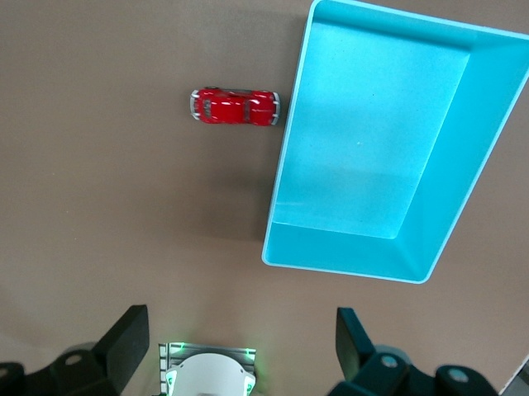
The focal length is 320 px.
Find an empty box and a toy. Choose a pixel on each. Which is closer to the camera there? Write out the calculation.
Empty box: at (372, 124), depth ≈ 45.4 cm
Toy: at (235, 107), depth ≈ 40.7 cm
Depths: 40.7 < 45.4
Closer: toy
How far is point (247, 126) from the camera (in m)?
0.452
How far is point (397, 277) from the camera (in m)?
0.453
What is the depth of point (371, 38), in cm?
40.4
